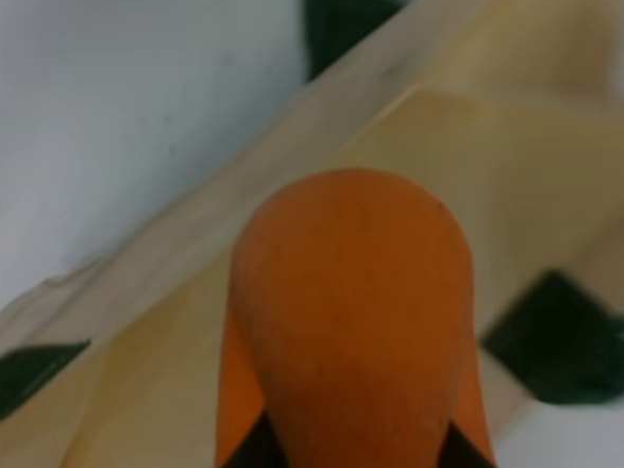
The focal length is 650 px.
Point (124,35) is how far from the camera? 40.4 cm
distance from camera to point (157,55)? 40.2 cm
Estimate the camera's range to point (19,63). 41.6 cm
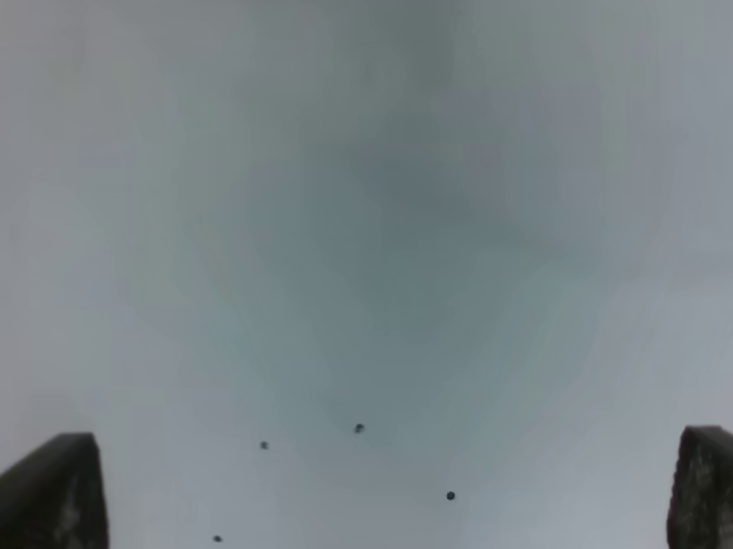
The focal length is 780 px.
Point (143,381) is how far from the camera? 24.8 cm
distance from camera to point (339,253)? 24.3 cm
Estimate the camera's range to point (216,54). 23.3 cm
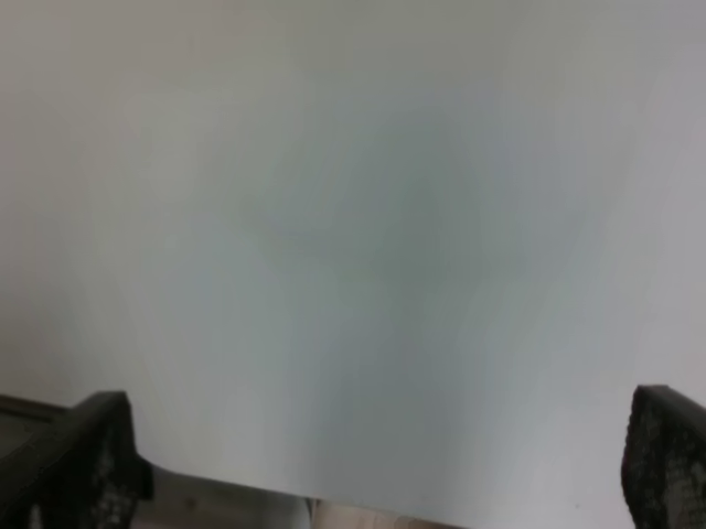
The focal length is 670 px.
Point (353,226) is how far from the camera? 36.4 cm
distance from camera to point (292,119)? 36.2 cm
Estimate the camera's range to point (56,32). 36.2 cm
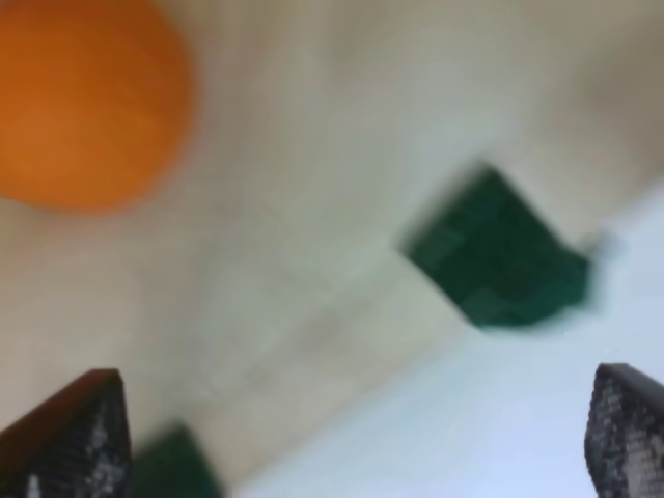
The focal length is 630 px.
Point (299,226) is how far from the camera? 25.0 cm
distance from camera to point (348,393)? 25.8 cm
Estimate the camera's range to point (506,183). 24.0 cm
